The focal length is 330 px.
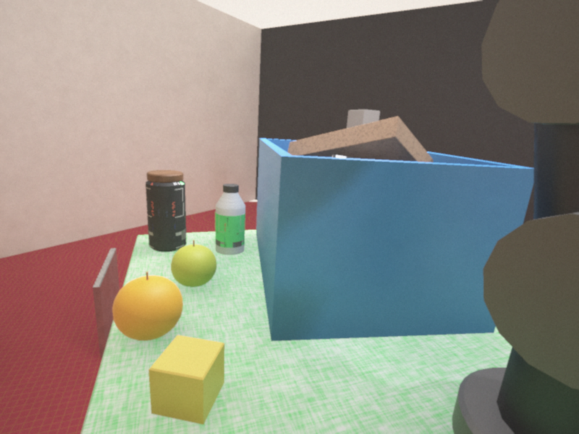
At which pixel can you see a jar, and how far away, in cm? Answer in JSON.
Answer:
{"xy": [166, 210], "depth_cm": 60.7}

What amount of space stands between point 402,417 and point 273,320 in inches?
6.37

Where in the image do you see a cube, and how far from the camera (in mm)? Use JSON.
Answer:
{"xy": [187, 379], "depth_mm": 269}

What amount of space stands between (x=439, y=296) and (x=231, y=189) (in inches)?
15.49

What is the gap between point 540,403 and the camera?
231 mm

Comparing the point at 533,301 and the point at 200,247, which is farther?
the point at 200,247

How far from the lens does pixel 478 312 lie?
42.6cm

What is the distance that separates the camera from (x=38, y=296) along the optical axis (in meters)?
2.168

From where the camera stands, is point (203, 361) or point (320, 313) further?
point (320, 313)

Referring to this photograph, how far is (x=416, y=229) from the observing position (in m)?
0.380

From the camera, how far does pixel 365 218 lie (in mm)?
367

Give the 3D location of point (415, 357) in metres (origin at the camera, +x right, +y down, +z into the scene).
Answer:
(0.146, 0.164, 0.381)

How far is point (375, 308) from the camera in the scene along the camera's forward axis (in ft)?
1.317

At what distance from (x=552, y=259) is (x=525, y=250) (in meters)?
0.015

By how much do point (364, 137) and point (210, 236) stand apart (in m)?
0.419

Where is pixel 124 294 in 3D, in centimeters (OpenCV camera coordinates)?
(-18.1, 8.5, 35.9)

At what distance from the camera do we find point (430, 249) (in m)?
0.390

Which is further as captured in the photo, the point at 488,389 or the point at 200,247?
the point at 200,247

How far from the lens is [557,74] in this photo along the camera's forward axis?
193 mm

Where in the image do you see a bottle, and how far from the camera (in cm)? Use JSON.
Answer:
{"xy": [230, 221], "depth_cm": 62.2}
